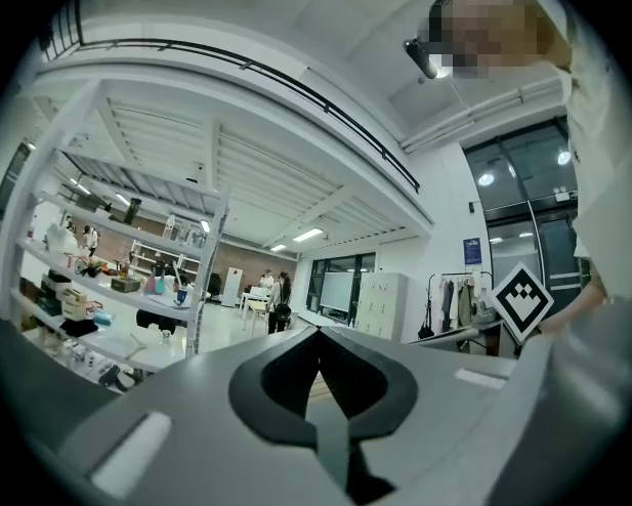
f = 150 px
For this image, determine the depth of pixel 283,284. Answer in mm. 2661 mm
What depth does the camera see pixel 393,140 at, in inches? 124.3 in
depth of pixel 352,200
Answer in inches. 101.3 in
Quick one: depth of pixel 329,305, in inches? 196.7 in
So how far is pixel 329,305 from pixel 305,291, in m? 1.069 m
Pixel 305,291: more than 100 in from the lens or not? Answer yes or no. yes
